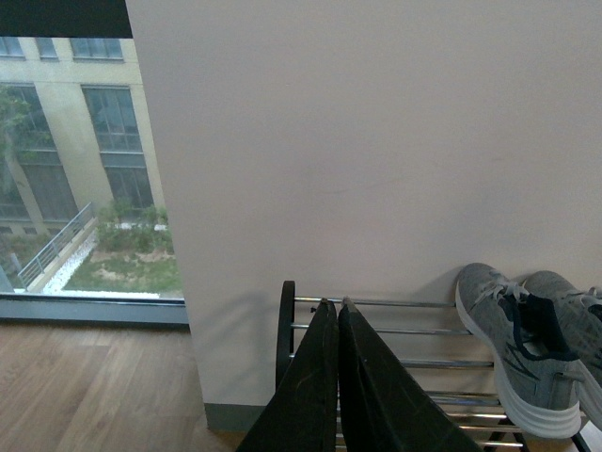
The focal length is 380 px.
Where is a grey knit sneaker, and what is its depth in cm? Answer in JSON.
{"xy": [536, 369], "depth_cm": 40.3}
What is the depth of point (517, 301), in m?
0.491
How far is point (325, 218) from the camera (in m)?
0.579
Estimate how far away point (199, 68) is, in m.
0.472
